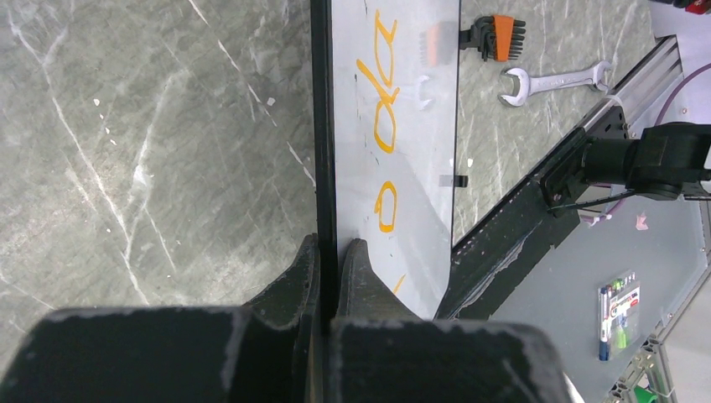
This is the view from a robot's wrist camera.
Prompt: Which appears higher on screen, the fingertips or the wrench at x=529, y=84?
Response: The wrench at x=529, y=84

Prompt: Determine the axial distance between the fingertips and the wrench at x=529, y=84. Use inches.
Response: Approx. 12.6 in

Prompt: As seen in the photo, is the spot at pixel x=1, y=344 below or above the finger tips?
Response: Below

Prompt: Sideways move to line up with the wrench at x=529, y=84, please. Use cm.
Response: Right: 22.2 cm

